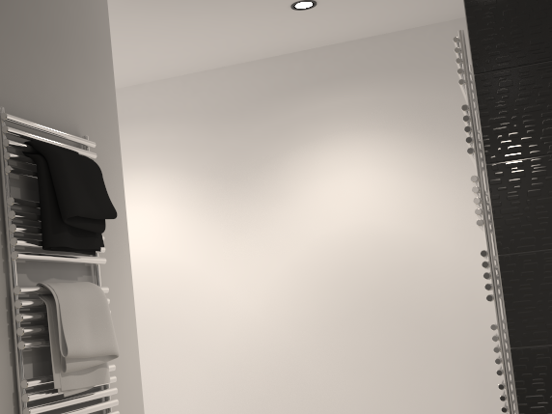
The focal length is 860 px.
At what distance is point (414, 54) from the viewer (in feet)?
13.0

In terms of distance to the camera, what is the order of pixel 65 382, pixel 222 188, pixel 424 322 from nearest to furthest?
pixel 65 382, pixel 424 322, pixel 222 188

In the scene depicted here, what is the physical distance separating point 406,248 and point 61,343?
205 centimetres

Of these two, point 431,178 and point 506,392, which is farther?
point 431,178

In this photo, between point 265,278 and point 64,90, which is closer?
point 64,90

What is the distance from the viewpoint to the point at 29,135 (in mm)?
2271

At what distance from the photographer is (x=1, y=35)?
2290mm

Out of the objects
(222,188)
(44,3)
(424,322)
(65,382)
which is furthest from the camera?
(222,188)

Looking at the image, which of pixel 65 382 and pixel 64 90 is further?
pixel 64 90

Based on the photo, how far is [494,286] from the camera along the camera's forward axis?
2.66 metres

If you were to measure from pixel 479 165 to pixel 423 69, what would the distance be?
1.32m

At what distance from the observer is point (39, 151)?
227 centimetres

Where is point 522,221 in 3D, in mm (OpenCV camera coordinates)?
(737, 44, 2598)

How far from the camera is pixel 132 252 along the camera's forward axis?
168 inches

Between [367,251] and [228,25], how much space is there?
1188mm

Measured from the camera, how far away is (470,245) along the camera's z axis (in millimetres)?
3802

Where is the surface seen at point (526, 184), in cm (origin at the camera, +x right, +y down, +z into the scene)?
(75, -7, 260)

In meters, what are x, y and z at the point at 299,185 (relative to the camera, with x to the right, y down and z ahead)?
(0.11, -0.10, 4.05)

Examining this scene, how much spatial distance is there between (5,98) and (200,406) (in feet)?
7.38

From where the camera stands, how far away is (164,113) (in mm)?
4290

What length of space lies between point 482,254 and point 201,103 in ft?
6.46

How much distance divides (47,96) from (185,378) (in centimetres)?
203

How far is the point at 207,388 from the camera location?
4.10 meters
